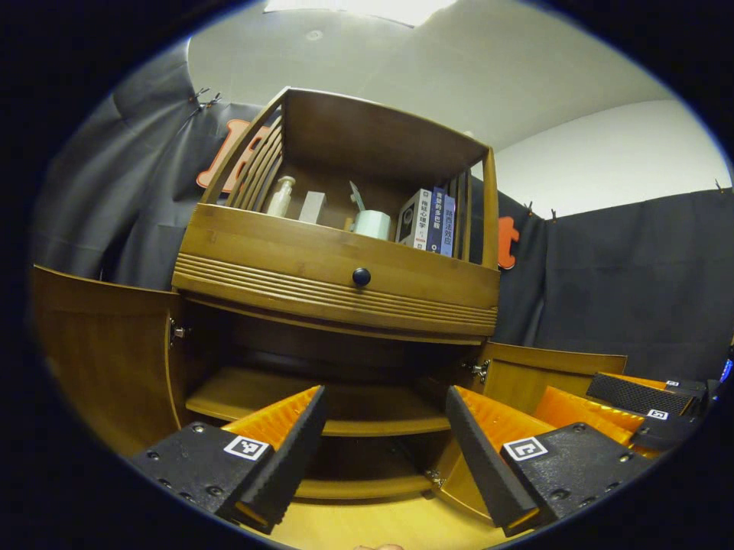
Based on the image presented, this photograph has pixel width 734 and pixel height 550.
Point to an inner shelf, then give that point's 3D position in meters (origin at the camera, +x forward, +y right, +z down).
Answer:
(336,409), at (0.415, -0.066, 0.302)

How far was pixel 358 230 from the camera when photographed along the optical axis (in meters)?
0.563

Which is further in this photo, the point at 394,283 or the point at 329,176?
the point at 329,176

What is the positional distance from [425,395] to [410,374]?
120 mm

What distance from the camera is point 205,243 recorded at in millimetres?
283

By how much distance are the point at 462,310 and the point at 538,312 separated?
2.815 ft

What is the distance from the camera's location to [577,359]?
18.8 centimetres

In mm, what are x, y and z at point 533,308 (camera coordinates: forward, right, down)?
(904, 740, 171)

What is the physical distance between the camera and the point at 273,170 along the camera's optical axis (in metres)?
0.639

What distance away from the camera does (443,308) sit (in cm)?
34.0

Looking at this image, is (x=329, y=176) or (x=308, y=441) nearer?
(x=308, y=441)

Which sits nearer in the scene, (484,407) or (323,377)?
(484,407)

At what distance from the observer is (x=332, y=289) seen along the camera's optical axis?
1.022 feet

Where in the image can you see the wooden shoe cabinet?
(336,275)

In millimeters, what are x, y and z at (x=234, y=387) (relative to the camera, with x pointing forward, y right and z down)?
(413, -288, 267)

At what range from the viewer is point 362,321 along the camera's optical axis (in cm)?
31.1

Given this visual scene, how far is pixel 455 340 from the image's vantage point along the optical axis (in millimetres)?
350

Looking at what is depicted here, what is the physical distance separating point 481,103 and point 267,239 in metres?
1.944

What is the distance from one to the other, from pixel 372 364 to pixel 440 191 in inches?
23.82
